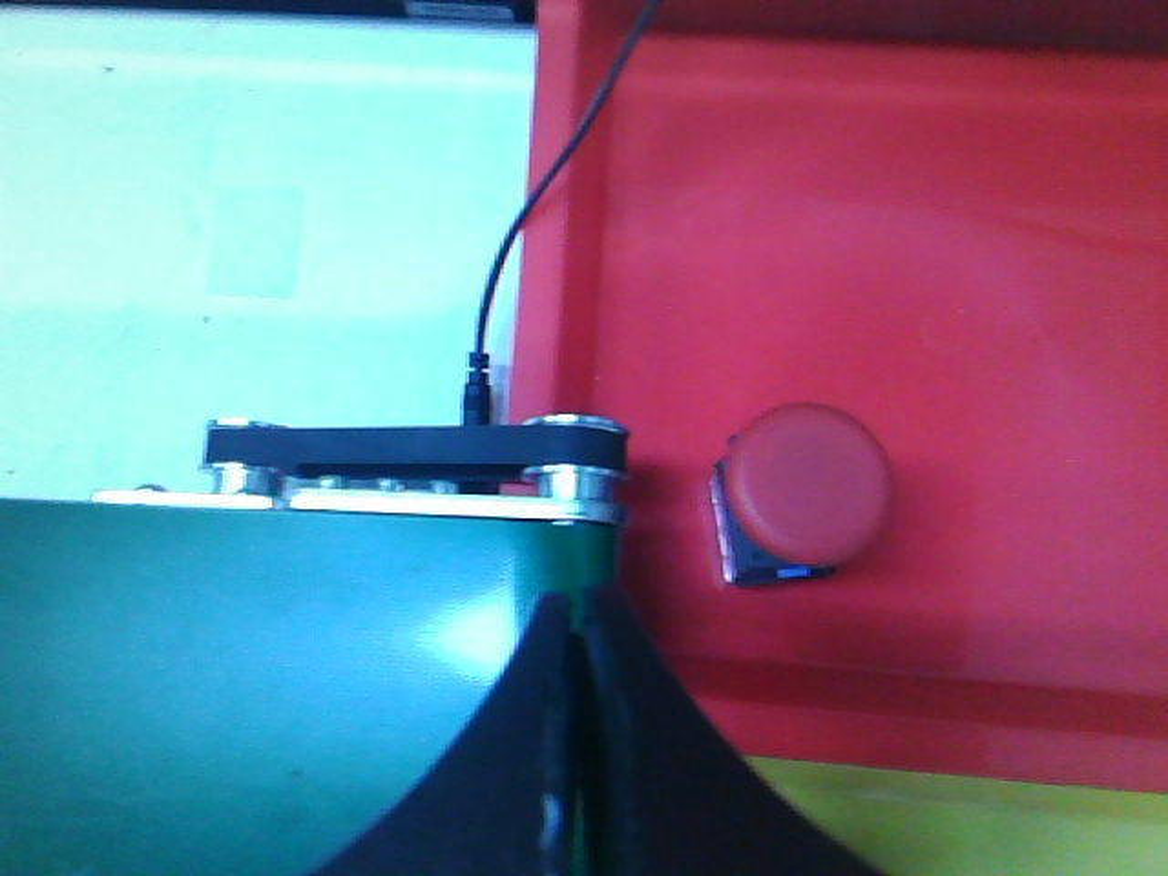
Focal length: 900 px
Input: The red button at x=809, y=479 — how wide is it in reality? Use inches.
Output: 1.4in
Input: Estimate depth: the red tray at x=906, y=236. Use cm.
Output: 29.9cm
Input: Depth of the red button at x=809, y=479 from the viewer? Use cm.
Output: 20.5cm
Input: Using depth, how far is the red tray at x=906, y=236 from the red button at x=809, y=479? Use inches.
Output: 5.2in
